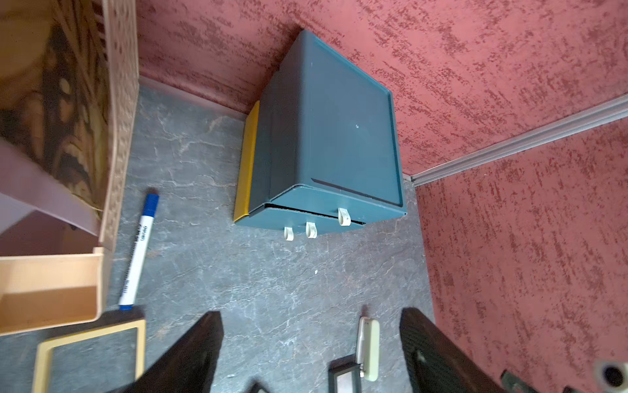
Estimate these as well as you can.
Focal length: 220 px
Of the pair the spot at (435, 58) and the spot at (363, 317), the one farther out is the spot at (363, 317).
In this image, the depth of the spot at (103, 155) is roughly 246 millimetres.
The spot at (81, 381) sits 253 millimetres from the camera.
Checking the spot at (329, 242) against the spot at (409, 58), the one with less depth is the spot at (409, 58).
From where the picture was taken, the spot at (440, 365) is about 68 millimetres away.
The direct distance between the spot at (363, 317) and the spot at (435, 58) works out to 511 millimetres.
